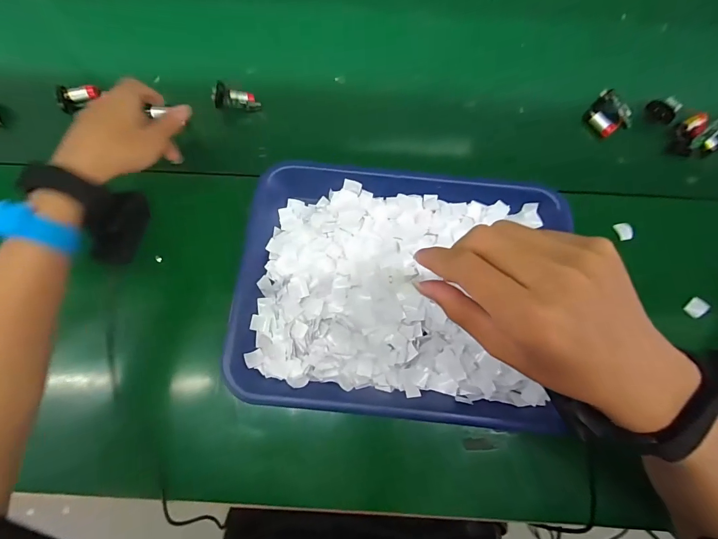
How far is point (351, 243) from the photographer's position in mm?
386

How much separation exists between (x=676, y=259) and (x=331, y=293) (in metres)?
0.447

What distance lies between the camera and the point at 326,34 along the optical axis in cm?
70.6

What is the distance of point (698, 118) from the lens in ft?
1.428

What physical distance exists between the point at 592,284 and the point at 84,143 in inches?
14.92

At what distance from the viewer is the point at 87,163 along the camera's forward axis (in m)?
0.292

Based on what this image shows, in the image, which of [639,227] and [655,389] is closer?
[655,389]

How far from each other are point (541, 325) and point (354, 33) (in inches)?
28.53

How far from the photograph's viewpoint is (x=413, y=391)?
1.131 ft

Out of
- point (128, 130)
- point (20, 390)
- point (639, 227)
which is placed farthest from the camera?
point (639, 227)

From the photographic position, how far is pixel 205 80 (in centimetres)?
76.8

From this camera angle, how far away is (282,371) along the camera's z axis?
34.8 centimetres

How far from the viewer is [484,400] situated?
0.340 m

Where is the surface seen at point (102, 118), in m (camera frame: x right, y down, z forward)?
(-0.227, -0.134, 0.318)

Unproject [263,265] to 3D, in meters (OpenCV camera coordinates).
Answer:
(-0.100, -0.004, 0.374)

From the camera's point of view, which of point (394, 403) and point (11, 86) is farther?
point (11, 86)

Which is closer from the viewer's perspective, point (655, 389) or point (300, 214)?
point (655, 389)

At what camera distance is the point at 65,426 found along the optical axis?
356 millimetres

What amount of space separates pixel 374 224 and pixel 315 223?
0.214ft

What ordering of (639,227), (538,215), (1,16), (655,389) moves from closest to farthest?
(655,389), (538,215), (639,227), (1,16)

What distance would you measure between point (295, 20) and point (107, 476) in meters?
0.795

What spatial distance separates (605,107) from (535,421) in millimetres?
400

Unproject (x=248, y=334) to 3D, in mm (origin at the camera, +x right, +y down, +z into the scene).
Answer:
(-109, 65, 354)
